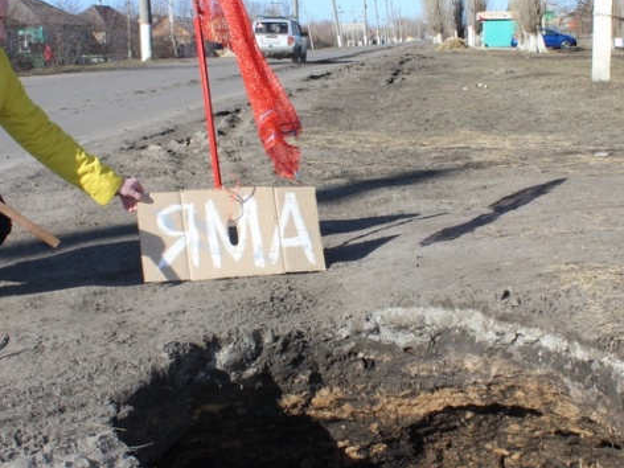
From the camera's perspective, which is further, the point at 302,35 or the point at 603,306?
the point at 302,35

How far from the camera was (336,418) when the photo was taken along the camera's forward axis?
3.64m

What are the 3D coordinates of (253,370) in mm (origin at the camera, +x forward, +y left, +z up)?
(3569, 226, -525)

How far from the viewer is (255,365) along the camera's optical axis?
3.57 metres

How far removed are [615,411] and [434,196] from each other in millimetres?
3059

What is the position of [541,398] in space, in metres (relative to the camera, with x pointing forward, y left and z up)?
(3.46, -0.86, -0.61)

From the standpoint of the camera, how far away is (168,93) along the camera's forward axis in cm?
1625

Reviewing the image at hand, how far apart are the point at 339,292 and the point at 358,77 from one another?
55.6 feet

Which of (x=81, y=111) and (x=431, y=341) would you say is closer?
(x=431, y=341)

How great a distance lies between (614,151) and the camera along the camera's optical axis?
8.03m

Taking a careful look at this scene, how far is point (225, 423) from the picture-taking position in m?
3.54

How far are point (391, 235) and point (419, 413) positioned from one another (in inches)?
55.7

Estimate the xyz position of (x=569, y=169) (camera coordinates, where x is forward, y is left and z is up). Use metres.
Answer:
(6.99, -1.96, 0.49)

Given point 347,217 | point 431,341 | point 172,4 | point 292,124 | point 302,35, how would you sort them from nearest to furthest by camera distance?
point 431,341 < point 292,124 < point 347,217 < point 302,35 < point 172,4

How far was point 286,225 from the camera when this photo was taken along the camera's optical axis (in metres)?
4.22

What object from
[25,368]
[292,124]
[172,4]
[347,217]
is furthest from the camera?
[172,4]

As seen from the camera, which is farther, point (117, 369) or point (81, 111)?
point (81, 111)

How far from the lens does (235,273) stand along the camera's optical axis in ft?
13.5

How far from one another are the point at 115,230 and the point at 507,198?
7.99 feet

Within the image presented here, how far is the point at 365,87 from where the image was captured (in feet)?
57.4

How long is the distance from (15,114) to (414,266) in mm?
1872

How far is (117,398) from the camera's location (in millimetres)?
2946

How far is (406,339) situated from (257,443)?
28.4 inches
